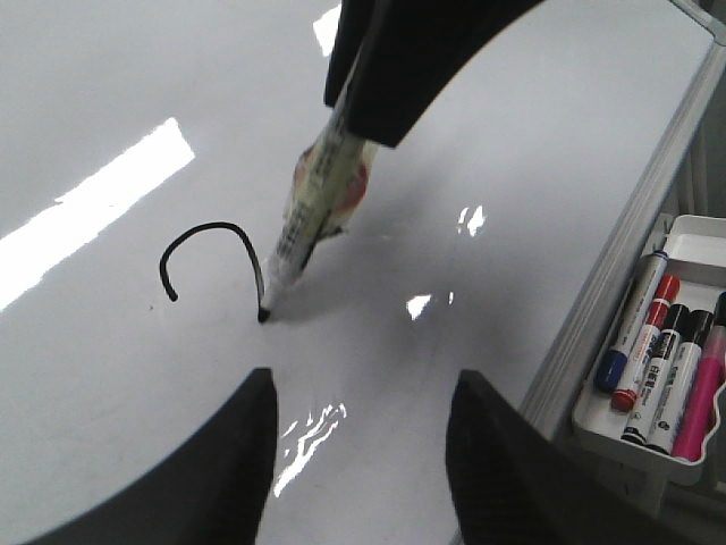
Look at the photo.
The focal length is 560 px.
[request] Estimate how far the marker at (298, 221) sits to the left or right of the gripper tips. I need it in cm.
[reply] 2 cm to the left, roughly.
